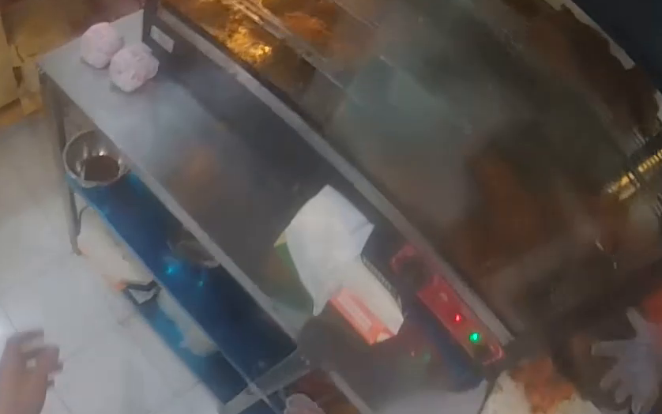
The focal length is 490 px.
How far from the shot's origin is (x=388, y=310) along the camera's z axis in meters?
0.763

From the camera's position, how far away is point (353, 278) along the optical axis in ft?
2.441

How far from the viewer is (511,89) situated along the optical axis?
2.464ft

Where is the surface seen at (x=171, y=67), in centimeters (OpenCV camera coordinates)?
(-29.6, -27.5, 88.2)

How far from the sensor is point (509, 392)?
781mm

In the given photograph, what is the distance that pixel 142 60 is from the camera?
0.814 metres

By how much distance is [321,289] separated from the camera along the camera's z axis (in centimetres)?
68.0

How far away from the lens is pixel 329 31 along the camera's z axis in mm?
786

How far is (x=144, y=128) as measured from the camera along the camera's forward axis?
2.920ft

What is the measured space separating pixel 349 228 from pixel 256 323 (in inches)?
17.64

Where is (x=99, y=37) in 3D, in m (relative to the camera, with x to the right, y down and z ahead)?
(-0.418, -0.334, 0.811)

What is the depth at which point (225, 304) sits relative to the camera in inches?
42.91

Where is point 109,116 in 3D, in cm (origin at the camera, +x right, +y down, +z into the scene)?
(-43.0, -18.7, 88.6)
